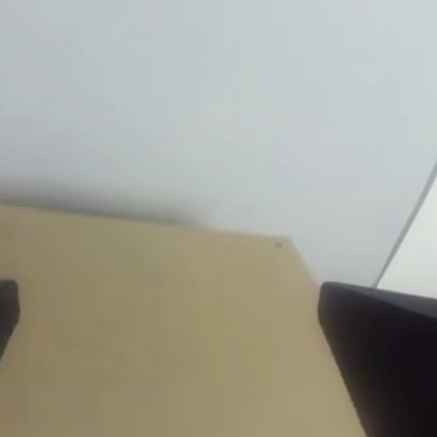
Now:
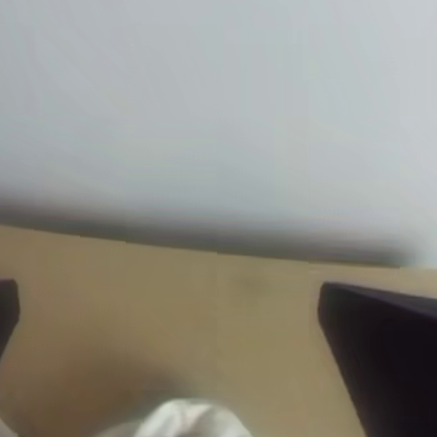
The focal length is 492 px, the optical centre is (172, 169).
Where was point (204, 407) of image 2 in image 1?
out of view
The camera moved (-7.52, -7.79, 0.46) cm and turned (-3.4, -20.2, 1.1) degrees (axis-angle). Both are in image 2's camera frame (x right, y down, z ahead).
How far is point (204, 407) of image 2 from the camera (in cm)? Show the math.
Match in image 1: out of view, so can't triangulate
Depth by eye ≈ 29.9 cm
